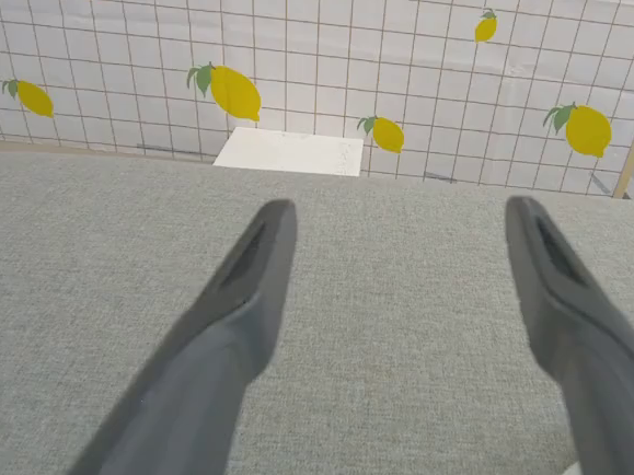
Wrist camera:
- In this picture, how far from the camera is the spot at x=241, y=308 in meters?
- 0.085m
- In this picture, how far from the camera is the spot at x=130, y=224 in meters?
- 0.341m
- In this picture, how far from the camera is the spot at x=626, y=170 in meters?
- 0.882m
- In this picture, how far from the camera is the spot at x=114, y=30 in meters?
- 0.856m
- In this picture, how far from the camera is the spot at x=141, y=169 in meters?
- 0.408m
